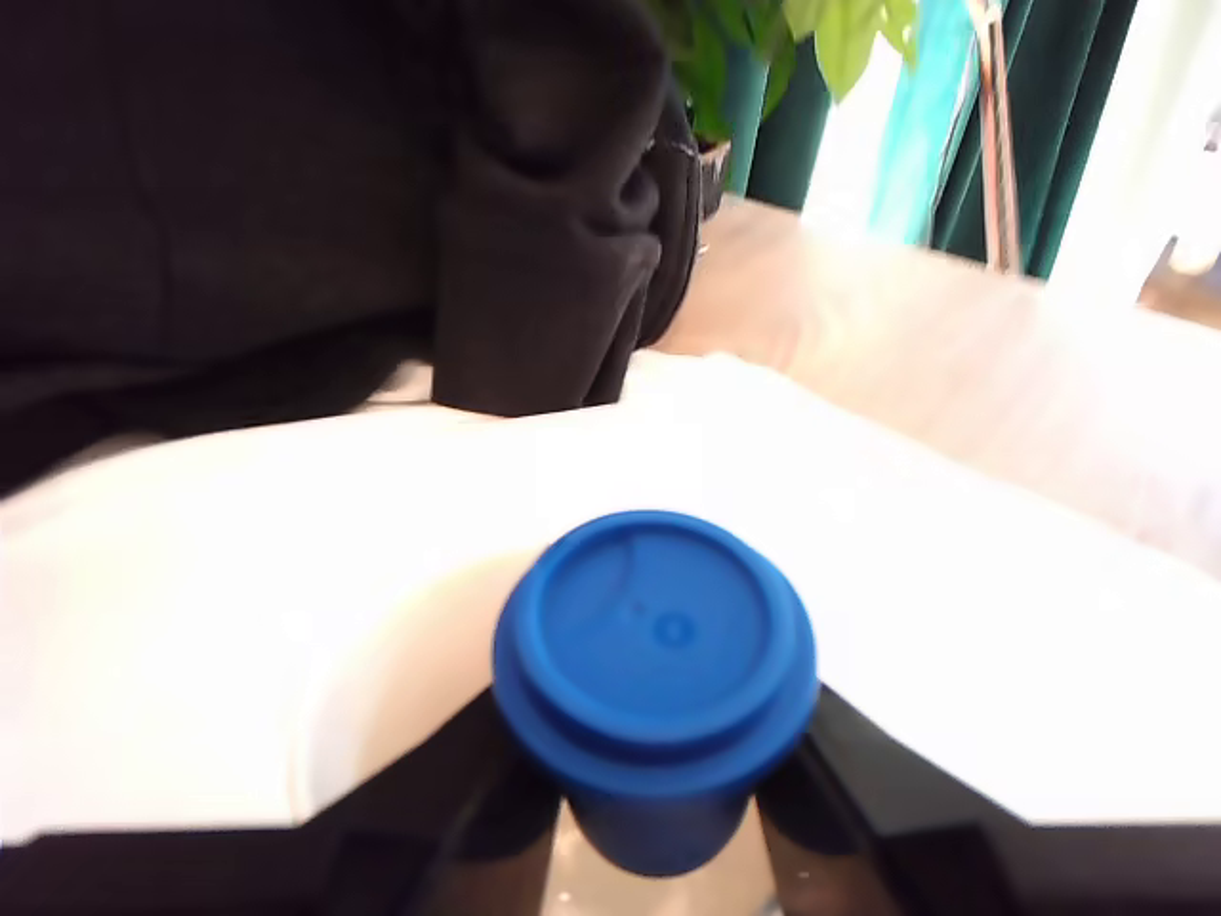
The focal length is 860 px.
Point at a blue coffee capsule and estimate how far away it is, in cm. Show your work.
Pixel: (655, 672)
Edges: (515, 587), (772, 768)
Span in the image = √((772 - 515)² + (768 - 587)²) = 314 px
Physical span ≈ 3.0 cm
Distance = focal length · physical span / span in the image = 860 · 3.0 / 314 = 8.2 cm
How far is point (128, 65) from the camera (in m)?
0.22
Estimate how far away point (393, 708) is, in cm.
22.5
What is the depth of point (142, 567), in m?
0.25
